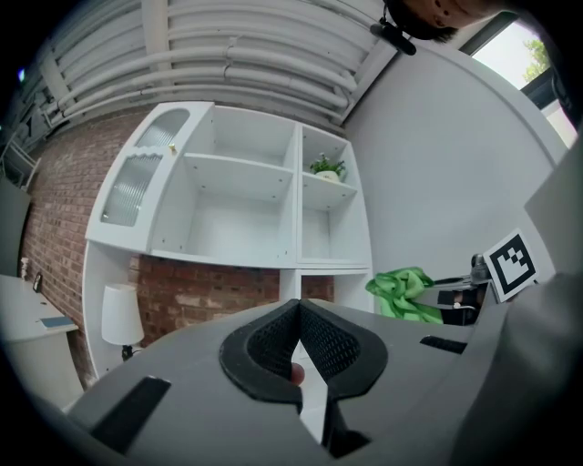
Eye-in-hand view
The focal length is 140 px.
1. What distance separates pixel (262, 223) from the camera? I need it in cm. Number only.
62.6
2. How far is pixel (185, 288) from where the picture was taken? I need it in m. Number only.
0.496
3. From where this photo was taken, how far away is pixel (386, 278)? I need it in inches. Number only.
7.8
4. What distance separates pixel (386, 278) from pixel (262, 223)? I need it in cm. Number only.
53.5
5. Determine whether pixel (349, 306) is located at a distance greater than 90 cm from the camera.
No
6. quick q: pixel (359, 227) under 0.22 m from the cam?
No
